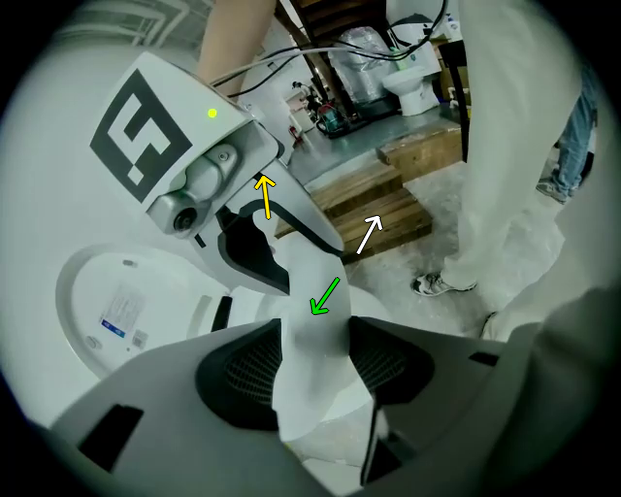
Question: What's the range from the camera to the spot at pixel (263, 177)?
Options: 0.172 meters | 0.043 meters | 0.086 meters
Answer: 0.086 meters

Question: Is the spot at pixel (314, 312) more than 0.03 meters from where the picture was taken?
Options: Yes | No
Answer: Yes

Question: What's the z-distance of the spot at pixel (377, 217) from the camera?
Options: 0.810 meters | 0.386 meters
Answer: 0.810 meters

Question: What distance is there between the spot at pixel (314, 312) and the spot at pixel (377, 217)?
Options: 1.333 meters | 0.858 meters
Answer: 0.858 meters

